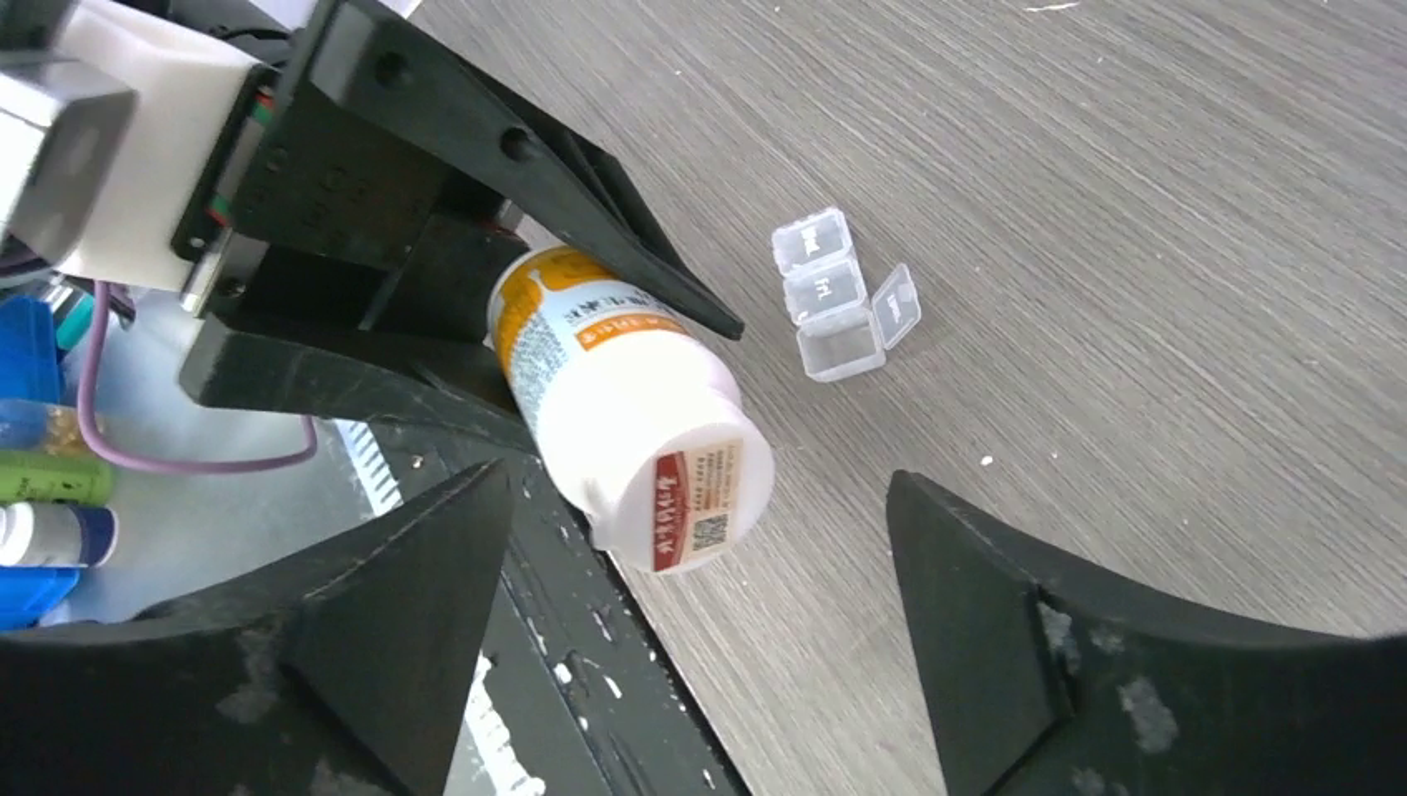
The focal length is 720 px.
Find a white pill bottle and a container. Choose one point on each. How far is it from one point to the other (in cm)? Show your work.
White pill bottle: at (652, 446), depth ≈ 14.0 cm
Container: at (55, 534), depth ≈ 57.3 cm
Gap in the image plane ≈ 52.5 cm
Depth gap = 57.3 - 14.0 = 43.3 cm
Straight-line distance = √(gap in the image plane² + depth gap²) = √(52.5² + 43.3²) = 68.1 cm
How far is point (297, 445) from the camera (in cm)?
54.0
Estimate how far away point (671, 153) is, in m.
0.456
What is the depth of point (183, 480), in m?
0.593
